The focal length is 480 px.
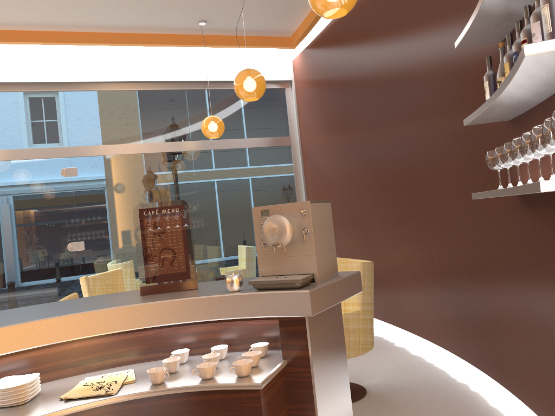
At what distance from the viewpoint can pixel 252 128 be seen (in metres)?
7.28

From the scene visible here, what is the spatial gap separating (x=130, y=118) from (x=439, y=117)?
4446mm

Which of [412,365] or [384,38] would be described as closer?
[412,365]

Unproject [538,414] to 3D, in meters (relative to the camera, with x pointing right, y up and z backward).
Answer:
(1.49, -1.18, -2.75)

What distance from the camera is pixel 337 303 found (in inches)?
78.5

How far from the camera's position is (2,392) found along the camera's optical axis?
1673 millimetres

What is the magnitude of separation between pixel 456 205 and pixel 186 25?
4286 mm

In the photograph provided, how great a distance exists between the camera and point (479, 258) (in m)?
3.40

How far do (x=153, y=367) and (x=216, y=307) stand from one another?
0.38m

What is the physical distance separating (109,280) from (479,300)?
3.85 metres

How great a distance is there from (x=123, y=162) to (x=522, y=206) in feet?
17.5

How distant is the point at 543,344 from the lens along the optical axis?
257 cm

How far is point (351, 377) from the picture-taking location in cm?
401

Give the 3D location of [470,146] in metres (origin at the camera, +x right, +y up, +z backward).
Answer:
(1.35, 0.43, -3.36)

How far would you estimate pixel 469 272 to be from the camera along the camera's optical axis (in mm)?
3594

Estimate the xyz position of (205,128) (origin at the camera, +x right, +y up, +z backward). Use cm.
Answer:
(-90, 99, -601)

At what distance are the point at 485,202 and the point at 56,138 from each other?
17.9ft

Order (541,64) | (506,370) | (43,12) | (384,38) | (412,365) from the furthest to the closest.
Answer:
(43,12)
(384,38)
(412,365)
(506,370)
(541,64)

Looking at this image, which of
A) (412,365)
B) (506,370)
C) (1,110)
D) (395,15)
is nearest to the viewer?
(506,370)

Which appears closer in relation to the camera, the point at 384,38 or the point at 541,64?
the point at 541,64

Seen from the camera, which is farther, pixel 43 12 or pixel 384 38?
pixel 43 12

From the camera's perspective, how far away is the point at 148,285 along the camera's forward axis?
7.15ft

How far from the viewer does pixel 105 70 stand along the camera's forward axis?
6573 mm
